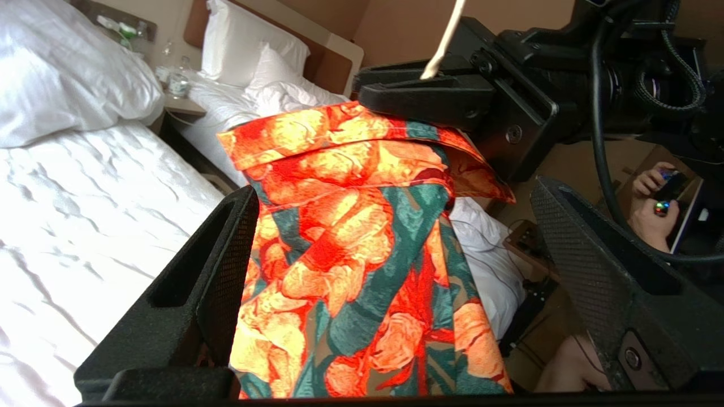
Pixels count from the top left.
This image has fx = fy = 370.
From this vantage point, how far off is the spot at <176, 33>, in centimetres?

183.1 centimetres

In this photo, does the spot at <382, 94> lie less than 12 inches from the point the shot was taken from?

yes

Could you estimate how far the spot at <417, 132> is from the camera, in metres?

0.181 metres

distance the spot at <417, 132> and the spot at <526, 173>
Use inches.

2.5 inches

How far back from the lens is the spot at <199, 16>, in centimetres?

187.2 centimetres

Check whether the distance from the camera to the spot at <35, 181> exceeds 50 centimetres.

yes

